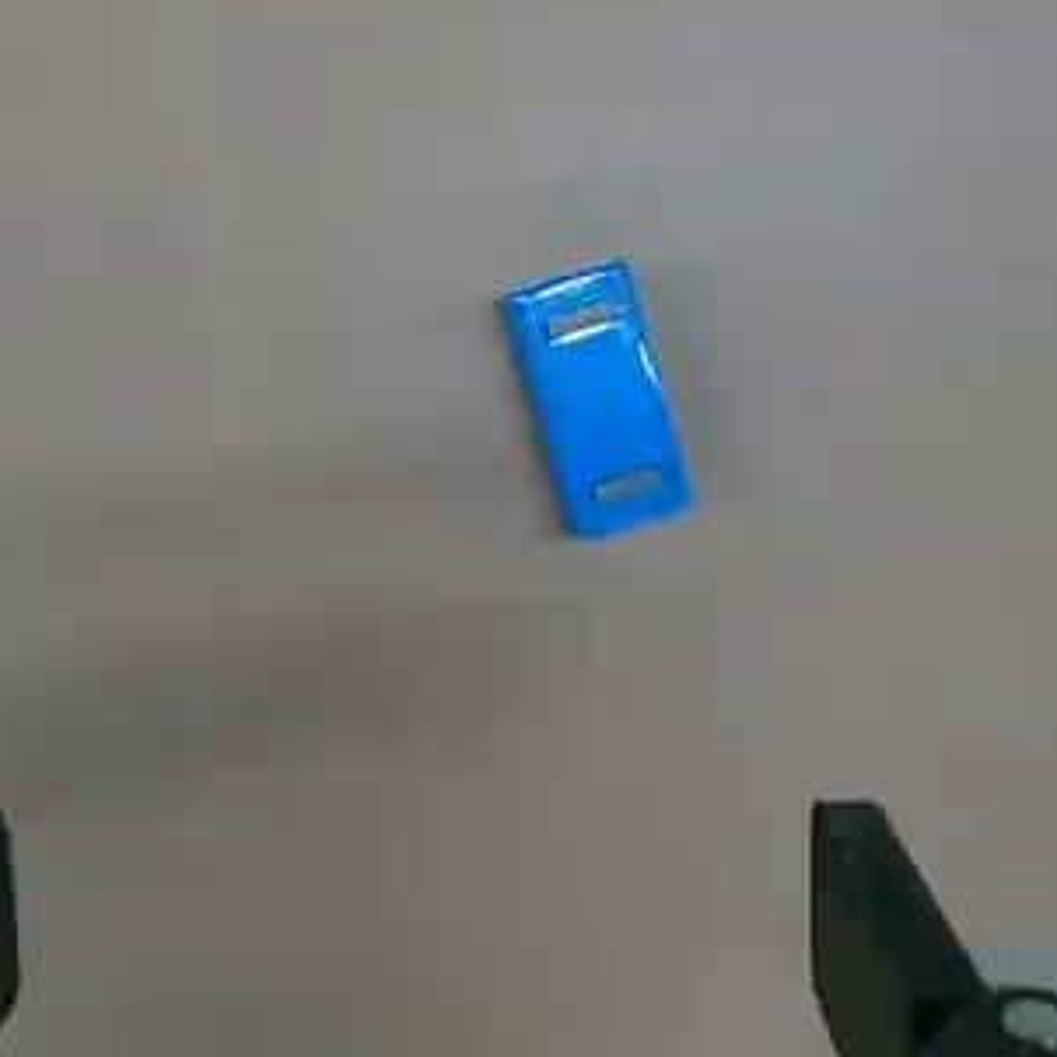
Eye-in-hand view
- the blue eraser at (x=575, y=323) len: 10.6 cm
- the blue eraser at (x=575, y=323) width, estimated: 5.5 cm
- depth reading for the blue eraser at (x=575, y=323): 56.2 cm
